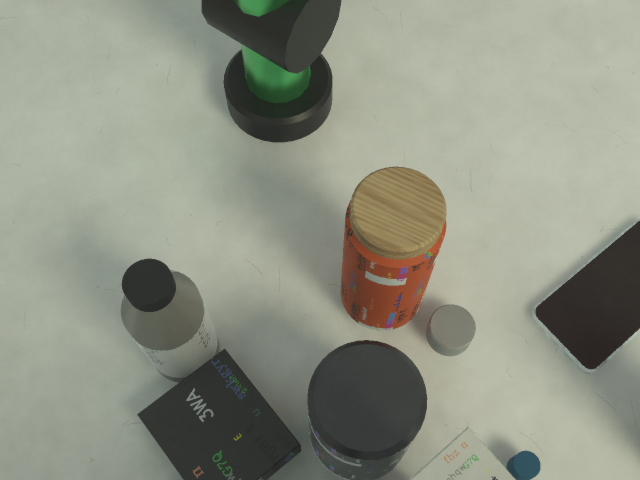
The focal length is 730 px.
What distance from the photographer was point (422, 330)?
0.58m

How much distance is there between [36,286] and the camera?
596mm

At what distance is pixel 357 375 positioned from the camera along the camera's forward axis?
452 millimetres

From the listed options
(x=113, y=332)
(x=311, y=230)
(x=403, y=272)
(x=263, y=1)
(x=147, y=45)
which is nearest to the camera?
(x=403, y=272)

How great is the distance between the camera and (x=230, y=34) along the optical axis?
565 millimetres

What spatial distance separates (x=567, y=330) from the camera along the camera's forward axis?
570 millimetres

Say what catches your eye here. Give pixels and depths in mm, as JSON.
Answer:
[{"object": "cylinder", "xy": [450, 330], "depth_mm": 557}, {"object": "phone", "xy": [615, 295], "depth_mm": 583}, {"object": "jar", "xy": [390, 246], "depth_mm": 444}, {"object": "can", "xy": [365, 409], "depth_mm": 443}]

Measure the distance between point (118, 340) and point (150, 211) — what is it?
114mm

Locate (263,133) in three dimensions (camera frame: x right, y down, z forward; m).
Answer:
(-0.049, -0.093, 0.640)

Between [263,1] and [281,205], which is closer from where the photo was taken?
[263,1]

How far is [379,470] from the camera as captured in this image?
1.593ft

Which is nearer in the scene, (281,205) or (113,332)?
(113,332)

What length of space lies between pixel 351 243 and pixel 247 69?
217mm

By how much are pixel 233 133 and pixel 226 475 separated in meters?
0.30

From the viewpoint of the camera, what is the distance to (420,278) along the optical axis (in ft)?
1.61

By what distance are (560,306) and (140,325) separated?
1.069 ft

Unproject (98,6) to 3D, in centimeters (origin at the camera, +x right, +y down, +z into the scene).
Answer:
(-21.5, -22.7, 72.1)

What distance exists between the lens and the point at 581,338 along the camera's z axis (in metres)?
0.57
